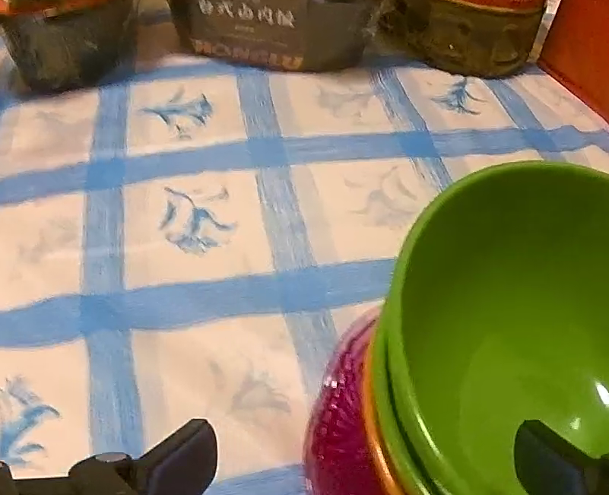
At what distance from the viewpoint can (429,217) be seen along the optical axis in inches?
6.66

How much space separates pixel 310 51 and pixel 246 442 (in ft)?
1.021

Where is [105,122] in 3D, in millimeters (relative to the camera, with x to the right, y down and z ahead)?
(-153, -96, 407)

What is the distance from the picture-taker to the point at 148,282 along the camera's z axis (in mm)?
315

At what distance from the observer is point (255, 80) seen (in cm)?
44.8

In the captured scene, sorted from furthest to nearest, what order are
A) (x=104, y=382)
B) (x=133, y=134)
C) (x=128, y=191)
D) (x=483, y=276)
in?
(x=133, y=134) → (x=128, y=191) → (x=104, y=382) → (x=483, y=276)

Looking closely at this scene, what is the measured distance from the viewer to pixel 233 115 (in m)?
0.416

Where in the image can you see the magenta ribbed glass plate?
[340,479]

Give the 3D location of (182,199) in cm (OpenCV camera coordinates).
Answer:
(-7.9, -3.1, 35.8)

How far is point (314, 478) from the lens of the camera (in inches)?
8.15

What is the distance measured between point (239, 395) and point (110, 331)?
80 mm

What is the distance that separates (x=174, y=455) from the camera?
116 millimetres

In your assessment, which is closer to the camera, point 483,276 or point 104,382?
point 483,276

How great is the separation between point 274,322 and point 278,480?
8.9 centimetres

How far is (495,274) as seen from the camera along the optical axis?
0.205 metres

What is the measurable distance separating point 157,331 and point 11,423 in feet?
0.310

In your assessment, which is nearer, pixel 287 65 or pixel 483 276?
pixel 483 276

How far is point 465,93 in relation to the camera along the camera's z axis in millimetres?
463
